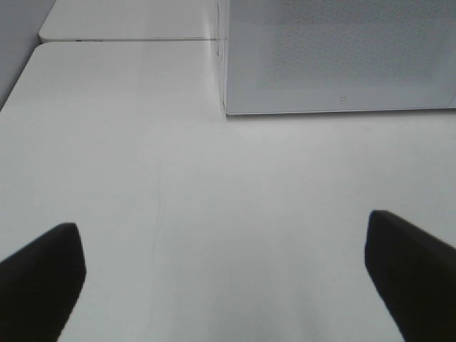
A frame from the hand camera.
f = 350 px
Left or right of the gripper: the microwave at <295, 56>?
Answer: Right.
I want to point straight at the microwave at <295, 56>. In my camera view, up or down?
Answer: Up.
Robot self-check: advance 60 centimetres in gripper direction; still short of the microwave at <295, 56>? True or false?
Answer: False.
